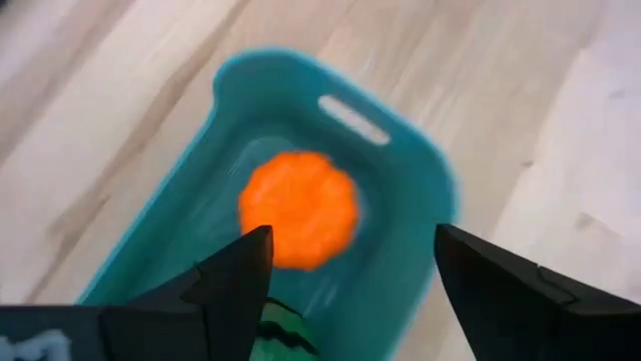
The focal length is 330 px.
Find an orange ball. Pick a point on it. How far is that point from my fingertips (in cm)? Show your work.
Where the fingertips would meet: pixel (353, 236), depth ≈ 10.9 cm
Orange ball: pixel (298, 210), depth ≈ 15.3 cm
Ahead = object depth − fingertip depth = 15.3 − 10.9 = 4.4 cm
Right of the fingertips ≈ -2.1 cm
Down from the fingertips ≈ -0.5 cm
Total distance = √(ahead² + right² + down²) = √(4.4² + (-2.1)² + (-0.5)²) = 4.9 cm
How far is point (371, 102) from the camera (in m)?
0.144
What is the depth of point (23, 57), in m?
0.175
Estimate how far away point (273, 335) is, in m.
0.133
